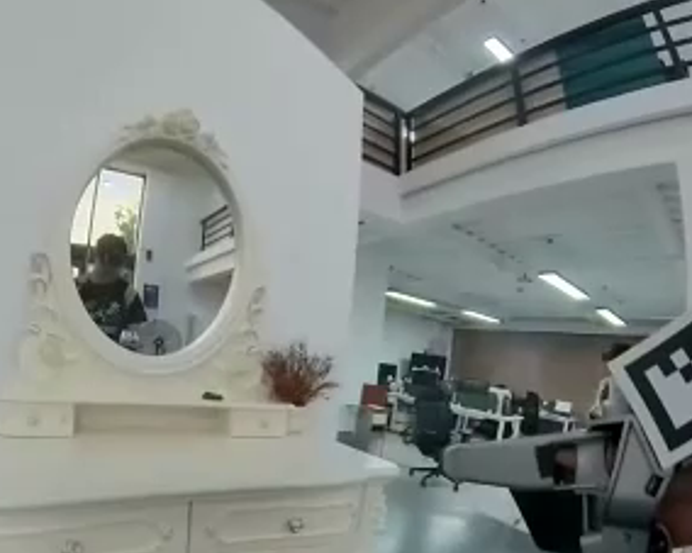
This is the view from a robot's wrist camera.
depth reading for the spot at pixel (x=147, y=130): 87.0 cm
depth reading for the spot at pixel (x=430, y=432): 398.0 cm
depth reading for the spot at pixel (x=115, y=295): 79.9 cm
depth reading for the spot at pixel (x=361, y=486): 69.4 cm
